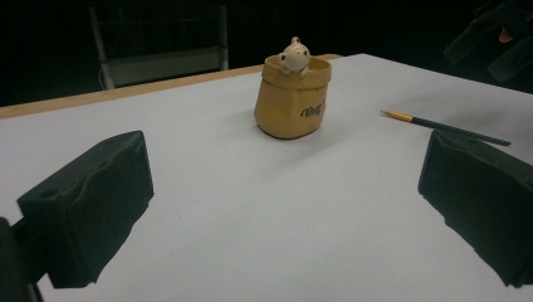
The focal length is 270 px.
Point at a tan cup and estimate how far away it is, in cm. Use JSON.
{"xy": [289, 111], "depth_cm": 29.2}
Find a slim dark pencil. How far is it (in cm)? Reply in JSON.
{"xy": [402, 116], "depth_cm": 37.2}
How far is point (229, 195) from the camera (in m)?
0.231
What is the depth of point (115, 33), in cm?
170.4
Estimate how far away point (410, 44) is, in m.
1.009
